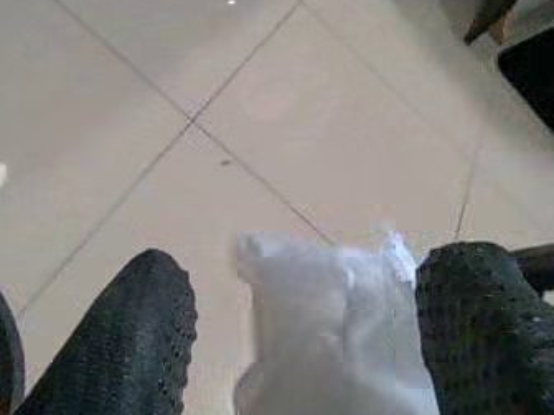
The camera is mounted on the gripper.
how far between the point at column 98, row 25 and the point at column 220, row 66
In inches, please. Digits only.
8.8
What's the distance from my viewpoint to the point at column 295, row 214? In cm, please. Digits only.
106.8
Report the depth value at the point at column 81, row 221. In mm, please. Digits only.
843
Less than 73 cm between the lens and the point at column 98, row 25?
Nope.
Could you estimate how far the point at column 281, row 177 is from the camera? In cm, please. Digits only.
109.4
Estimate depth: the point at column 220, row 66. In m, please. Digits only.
1.148
